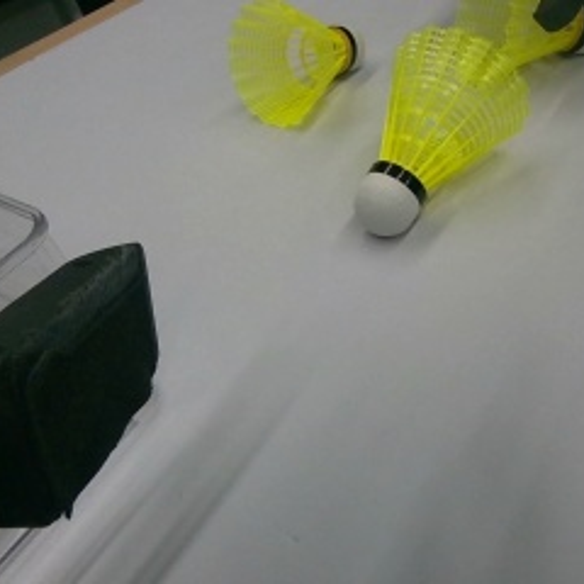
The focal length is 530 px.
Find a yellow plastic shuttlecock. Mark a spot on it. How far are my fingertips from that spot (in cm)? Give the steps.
Where the fingertips would meet: at (395, 301), depth ≈ 11.2 cm
Yellow plastic shuttlecock: at (293, 54), depth ≈ 30.0 cm
Forward = object depth - fingertip depth = 30.0 - 11.2 = 18.8 cm
Right of the fingertips ≈ -4.1 cm
Down from the fingertips ≈ -13.7 cm
Total distance = √(forward² + right² + down²) = √(18.8² + (-4.1)² + (-13.7)²) = 23.6 cm
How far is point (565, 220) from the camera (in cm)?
21.7
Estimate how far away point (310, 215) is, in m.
0.241
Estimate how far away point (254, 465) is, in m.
0.162
